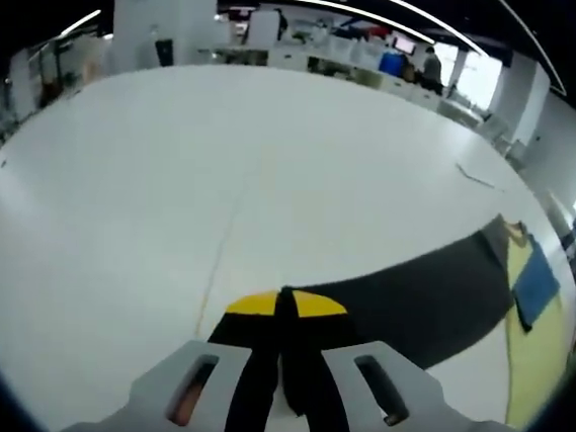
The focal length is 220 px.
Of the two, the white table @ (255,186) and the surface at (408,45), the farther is the surface at (408,45).
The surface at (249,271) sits 0.163 m from the camera.
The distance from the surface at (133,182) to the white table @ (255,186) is 0.151 m.
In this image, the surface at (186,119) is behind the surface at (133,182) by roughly 0.120 m.
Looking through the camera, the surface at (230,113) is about 0.356 m away.
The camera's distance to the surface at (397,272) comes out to 0.177 m.
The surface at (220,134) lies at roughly 0.300 m from the camera.
